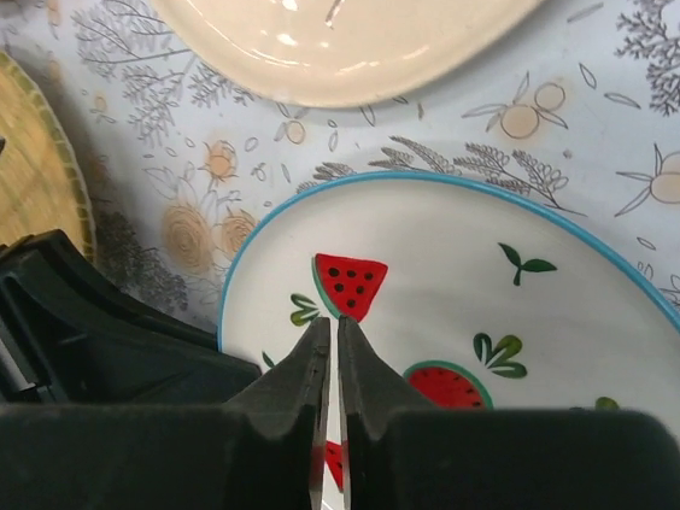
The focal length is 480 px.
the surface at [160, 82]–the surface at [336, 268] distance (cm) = 13
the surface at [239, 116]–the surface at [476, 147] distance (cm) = 11
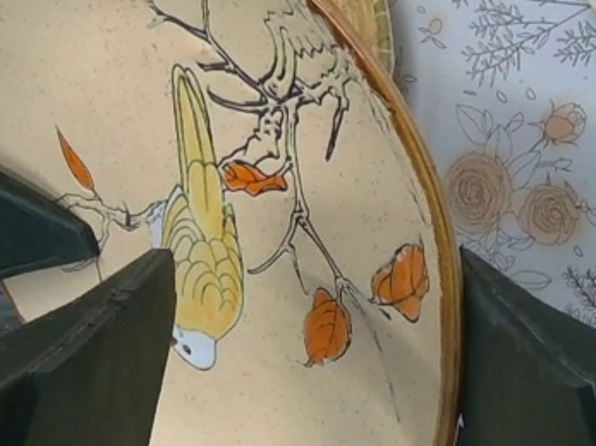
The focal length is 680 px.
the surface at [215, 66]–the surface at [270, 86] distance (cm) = 2
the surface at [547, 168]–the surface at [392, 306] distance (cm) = 17
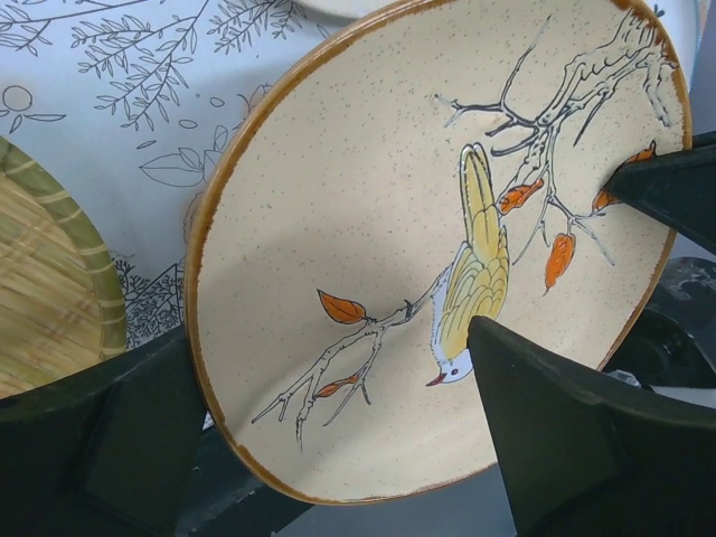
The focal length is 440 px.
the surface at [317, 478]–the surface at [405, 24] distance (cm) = 16
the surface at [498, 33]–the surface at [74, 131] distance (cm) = 15
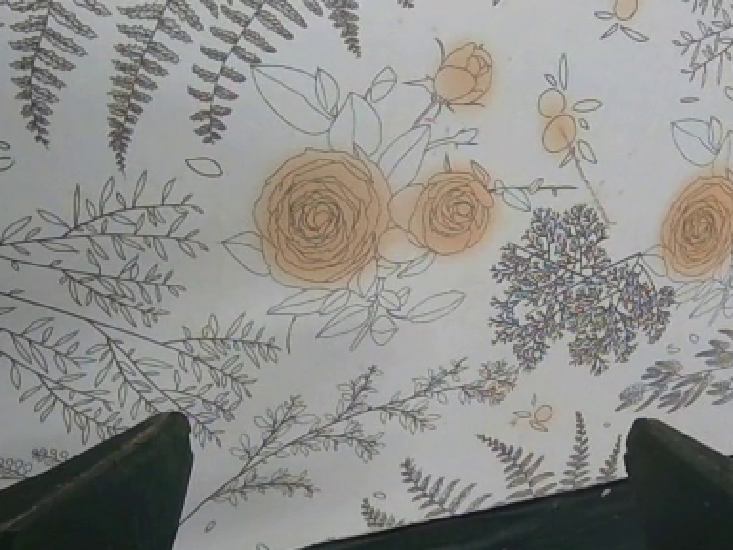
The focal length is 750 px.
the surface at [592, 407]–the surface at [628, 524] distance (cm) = 7
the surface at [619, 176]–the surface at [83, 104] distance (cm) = 16
